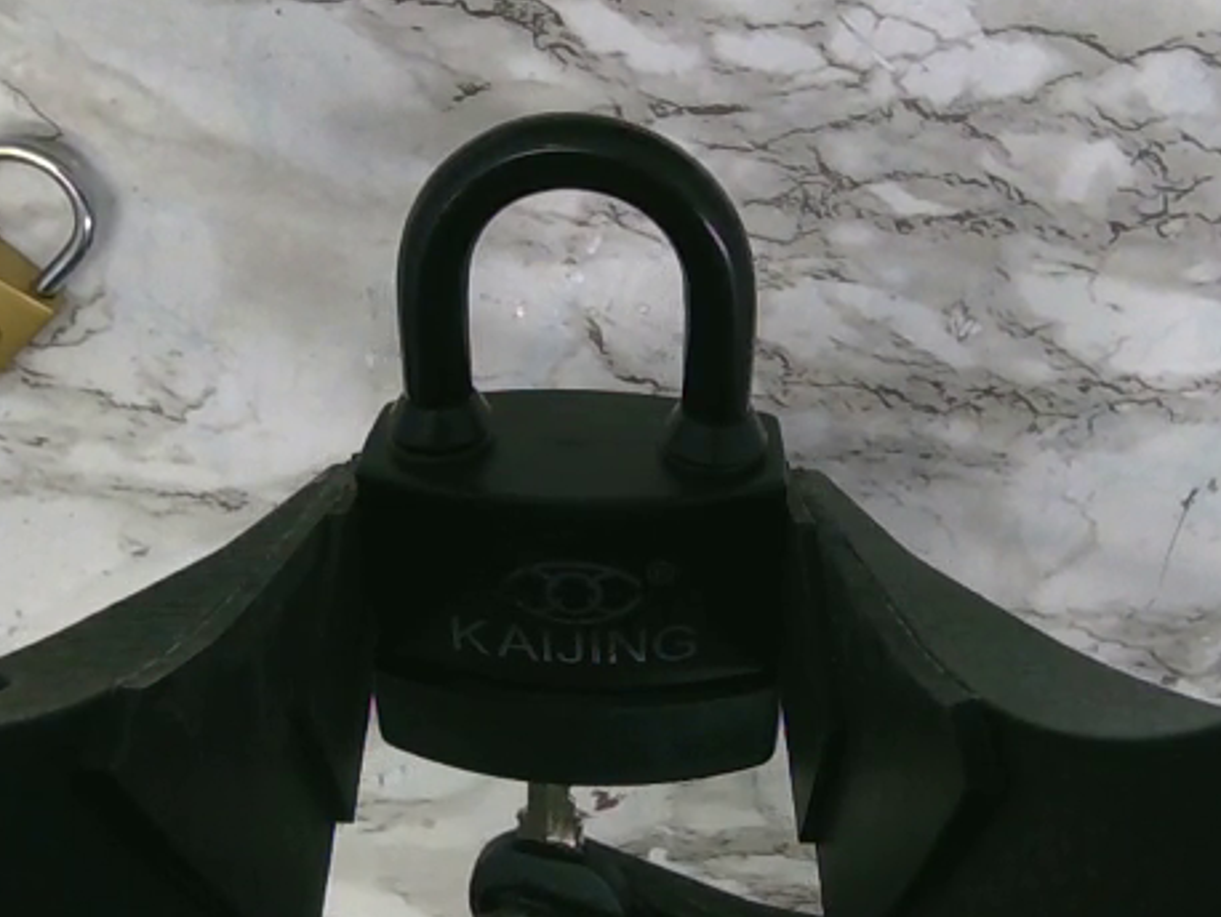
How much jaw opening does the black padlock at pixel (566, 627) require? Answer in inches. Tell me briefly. From the image, the width of the black padlock at pixel (566, 627) is estimated at 2.0in.
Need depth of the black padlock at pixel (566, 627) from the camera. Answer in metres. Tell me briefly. The camera is separated from the black padlock at pixel (566, 627) by 0.130m.
